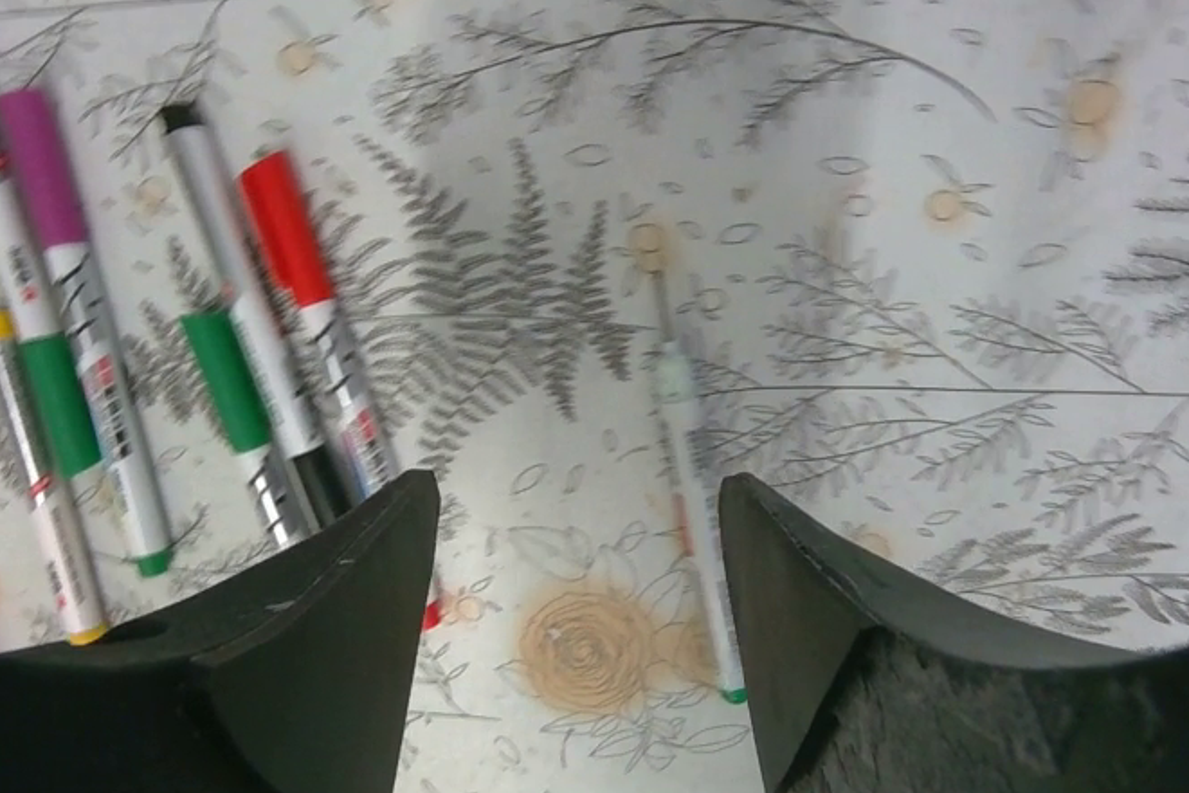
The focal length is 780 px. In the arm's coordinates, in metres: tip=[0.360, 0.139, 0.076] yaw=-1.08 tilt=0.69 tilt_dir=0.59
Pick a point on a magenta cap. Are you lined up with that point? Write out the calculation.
Magenta cap: at (31, 130)
Spot straight below the gripper: (602, 408)
Gap right in the picture ≈ -0.154 m
Gap up in the picture ≈ 0.078 m
Picture right, in the arm's axes = (cos(yaw), sin(yaw)) = (cos(-1.08), sin(-1.08)) = (0.471, -0.882)
Picture up, in the arm's axes = (-sin(yaw), cos(yaw)) = (0.882, 0.471)
Move = gap right · picture right + gap up · picture up = -0.154 · (0.471, -0.882) + 0.078 · (0.882, 0.471) = (-0.004, 0.173) m
Goal = tip + move = (0.360, 0.139) + (-0.004, 0.173) = (0.356, 0.312) m
Distance to move = √((-0.004)² + 0.173²) = 0.173 m
Lined up (within 0.02 m)? 0.173 ≥ 0.02, so no
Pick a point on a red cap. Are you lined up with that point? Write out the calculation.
Red cap: at (269, 184)
Spot straight below the gripper: (602, 408)
Gap right in the picture ≈ -0.088 m
Gap up in the picture ≈ 0.062 m
Picture right, in the arm's axes = (cos(yaw), sin(yaw)) = (cos(-1.08), sin(-1.08)) = (0.471, -0.882)
Picture up, in the arm's axes = (-sin(yaw), cos(yaw)) = (0.882, 0.471)
Move = gap right · picture right + gap up · picture up = -0.088 · (0.471, -0.882) + 0.062 · (0.882, 0.471) = (0.013, 0.107) m
Goal = tip + move = (0.360, 0.139) + (0.013, 0.107) = (0.373, 0.246) m
Distance to move = √(0.013² + 0.107²) = 0.108 m
Lined up (within 0.02 m)? 0.108 ≥ 0.02, so no
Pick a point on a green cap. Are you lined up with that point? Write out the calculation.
Green cap: at (206, 325)
Spot straight below the gripper: (602, 408)
Gap right in the picture ≈ -0.110 m
Gap up in the picture ≈ 0.025 m
Picture right, in the arm's axes = (cos(yaw), sin(yaw)) = (cos(-1.08), sin(-1.08)) = (0.471, -0.882)
Picture up, in the arm's axes = (-sin(yaw), cos(yaw)) = (0.882, 0.471)
Move = gap right · picture right + gap up · picture up = -0.110 · (0.471, -0.882) + 0.025 · (0.882, 0.471) = (-0.030, 0.109) m
Goal = tip + move = (0.360, 0.139) + (-0.030, 0.109) = (0.330, 0.248) m
Distance to move = √((-0.030)² + 0.109²) = 0.113 m
Lined up (within 0.02 m)? 0.113 ≥ 0.02, so no
